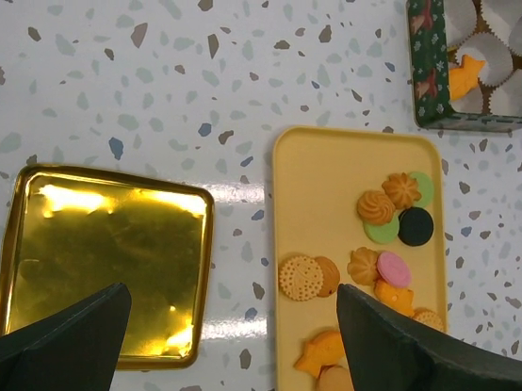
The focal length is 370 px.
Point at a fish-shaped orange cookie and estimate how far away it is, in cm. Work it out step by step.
Pixel: (464, 75)
Edges: (456, 100), (471, 55)
Apparent size = √((471 − 456)² + (100 − 55)²) = 47 px
Real size ≈ 5.5 cm
Distance from the camera = focal length × real size / apparent size = 370 × 5.5 / 47 = 43.3 cm
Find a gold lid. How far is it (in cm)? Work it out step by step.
Pixel: (101, 255)
Edges: (2, 250), (206, 286)
Apparent size = √((206 − 2)² + (286 − 250)²) = 207 px
Real size ≈ 18.2 cm
Distance from the camera = focal length × real size / apparent size = 370 × 18.2 / 207 = 32.5 cm
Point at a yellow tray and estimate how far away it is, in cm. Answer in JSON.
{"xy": [321, 188], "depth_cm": 40.8}
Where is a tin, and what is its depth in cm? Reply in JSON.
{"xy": [430, 66], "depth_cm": 42.3}
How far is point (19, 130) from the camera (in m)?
0.325
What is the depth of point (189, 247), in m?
0.362
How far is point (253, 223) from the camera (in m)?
0.385
